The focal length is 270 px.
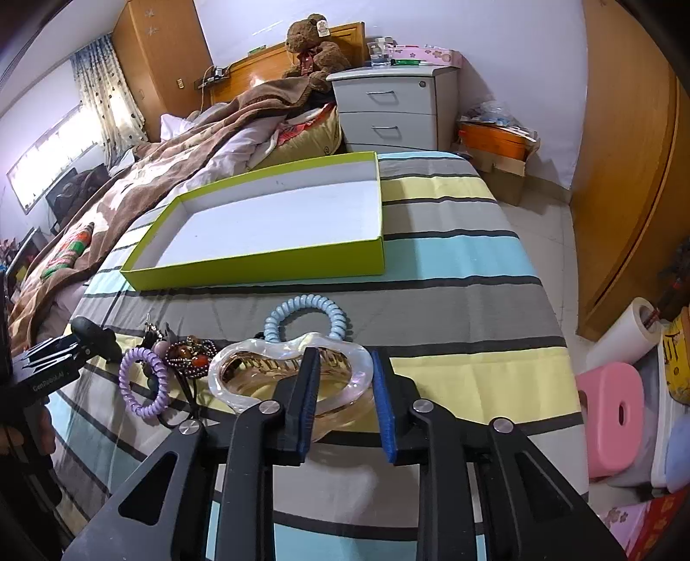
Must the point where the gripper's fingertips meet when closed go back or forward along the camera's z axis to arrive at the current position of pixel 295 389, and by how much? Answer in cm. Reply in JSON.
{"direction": "back", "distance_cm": 4.4}

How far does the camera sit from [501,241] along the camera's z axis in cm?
18.9

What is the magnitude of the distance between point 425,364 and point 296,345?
0.073 m

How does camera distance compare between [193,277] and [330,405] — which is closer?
[330,405]

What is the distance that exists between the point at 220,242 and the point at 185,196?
0.133 metres

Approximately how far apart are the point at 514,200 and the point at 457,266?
1.097 m

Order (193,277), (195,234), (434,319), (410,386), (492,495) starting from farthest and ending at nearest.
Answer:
1. (195,234)
2. (193,277)
3. (434,319)
4. (410,386)
5. (492,495)

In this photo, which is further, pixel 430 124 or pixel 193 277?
pixel 430 124

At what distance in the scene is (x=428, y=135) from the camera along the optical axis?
783 millimetres

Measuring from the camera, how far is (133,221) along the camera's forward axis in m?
0.517

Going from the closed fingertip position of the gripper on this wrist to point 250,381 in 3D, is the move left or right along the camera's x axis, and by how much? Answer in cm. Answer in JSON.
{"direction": "left", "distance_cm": 5.6}

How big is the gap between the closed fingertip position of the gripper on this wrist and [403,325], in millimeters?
51

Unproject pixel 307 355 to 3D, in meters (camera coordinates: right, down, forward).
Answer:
(-0.014, 0.026, 0.104)

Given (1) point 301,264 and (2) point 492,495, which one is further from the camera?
(1) point 301,264

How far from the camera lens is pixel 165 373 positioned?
5.82 inches

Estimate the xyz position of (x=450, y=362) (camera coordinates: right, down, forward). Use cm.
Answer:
(6.1, 4.1, 14.0)

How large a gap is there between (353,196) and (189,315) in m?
0.196

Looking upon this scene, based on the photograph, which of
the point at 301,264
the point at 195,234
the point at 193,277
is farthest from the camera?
the point at 195,234

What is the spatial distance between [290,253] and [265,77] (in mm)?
1832

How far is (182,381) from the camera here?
0.146 metres

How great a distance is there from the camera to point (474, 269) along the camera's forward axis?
0.583ft

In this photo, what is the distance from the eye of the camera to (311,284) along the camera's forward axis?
0.648 ft

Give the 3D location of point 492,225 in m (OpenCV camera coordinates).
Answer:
(0.132, -0.057, 0.204)

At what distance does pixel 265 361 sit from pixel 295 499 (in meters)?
0.079

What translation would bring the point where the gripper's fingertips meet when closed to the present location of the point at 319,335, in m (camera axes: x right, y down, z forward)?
(-0.013, -0.014, 0.001)

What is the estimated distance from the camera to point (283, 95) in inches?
34.64

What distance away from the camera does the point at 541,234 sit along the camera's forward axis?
845 millimetres
